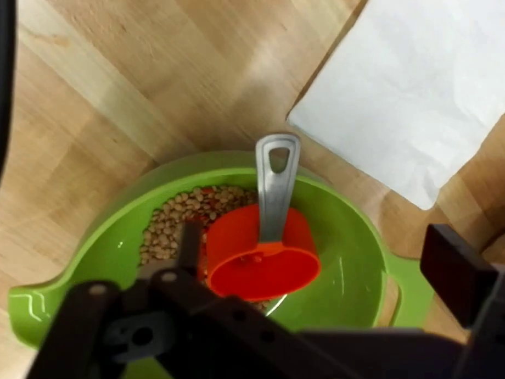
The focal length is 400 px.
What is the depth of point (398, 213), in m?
0.328
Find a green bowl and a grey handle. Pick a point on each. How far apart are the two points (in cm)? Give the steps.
Green bowl: at (340, 301), depth ≈ 28.1 cm
Grey handle: at (276, 183), depth ≈ 18.9 cm
Difference in the image plane ≈ 9.5 cm
Depth difference = 28.1 - 18.9 = 9.2 cm
Total distance = √(difference in the image plane² + depth difference²) = √(9.5² + 9.2²) = 13.2 cm
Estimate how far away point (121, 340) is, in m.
0.112
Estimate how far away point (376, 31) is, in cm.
26.0
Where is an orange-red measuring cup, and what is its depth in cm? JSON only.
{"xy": [264, 264], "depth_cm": 29.6}
